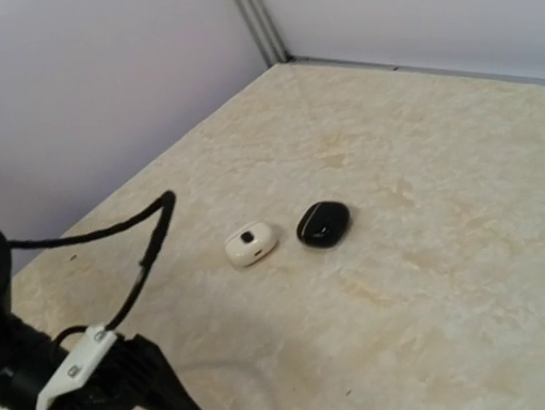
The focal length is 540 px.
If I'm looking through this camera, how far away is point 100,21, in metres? About 0.797 metres from the camera.
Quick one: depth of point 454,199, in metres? That's 0.490 metres.
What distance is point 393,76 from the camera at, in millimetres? I'd estimate 728 millimetres.
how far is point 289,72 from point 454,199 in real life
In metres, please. They're about 0.479 metres apart.
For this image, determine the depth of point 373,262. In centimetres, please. Its depth is about 47.3 centimetres.
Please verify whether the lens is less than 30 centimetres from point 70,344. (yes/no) No.
